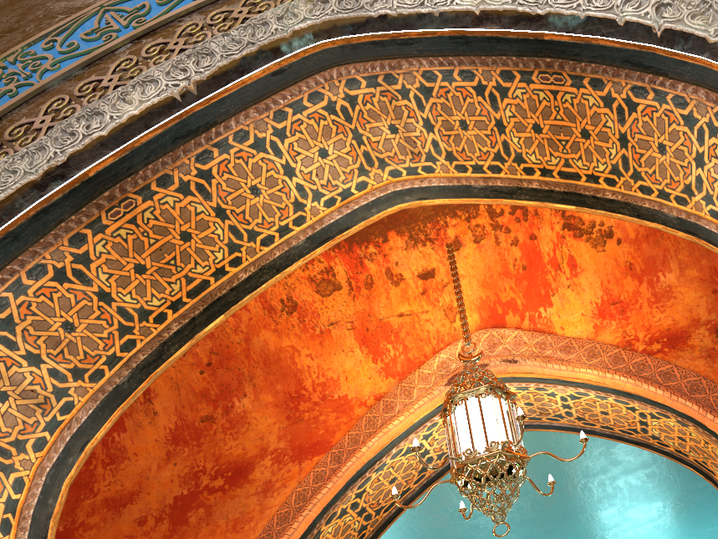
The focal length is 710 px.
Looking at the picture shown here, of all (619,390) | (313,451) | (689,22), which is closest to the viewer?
(689,22)

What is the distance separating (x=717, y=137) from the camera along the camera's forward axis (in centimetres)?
278

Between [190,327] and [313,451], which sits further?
[313,451]

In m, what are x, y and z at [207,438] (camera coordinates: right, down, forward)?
(-1.18, 1.40, 6.35)

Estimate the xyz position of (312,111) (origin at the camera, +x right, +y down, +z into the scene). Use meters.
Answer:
(-0.22, -0.77, 3.73)

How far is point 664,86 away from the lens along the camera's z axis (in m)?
2.82

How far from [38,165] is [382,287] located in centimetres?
303

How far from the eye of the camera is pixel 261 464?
6066 millimetres

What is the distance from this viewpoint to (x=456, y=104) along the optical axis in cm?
357

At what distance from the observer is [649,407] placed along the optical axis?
5.24 metres

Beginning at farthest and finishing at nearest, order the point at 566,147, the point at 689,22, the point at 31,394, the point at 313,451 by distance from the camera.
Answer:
the point at 313,451 → the point at 31,394 → the point at 566,147 → the point at 689,22

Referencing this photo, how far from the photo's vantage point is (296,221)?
412 centimetres

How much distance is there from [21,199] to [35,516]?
4.74 feet

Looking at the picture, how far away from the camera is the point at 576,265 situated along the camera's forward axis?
18.6 ft

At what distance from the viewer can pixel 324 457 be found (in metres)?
5.86

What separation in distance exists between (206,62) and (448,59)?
1.05m

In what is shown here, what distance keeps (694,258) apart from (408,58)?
3277mm

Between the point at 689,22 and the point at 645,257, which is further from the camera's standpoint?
the point at 645,257

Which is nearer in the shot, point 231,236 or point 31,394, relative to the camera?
point 31,394

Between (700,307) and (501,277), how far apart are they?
167cm

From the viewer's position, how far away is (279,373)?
625cm

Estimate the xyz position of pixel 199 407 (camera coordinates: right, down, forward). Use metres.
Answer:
(-1.25, 1.15, 6.40)

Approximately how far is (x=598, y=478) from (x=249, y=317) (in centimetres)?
445
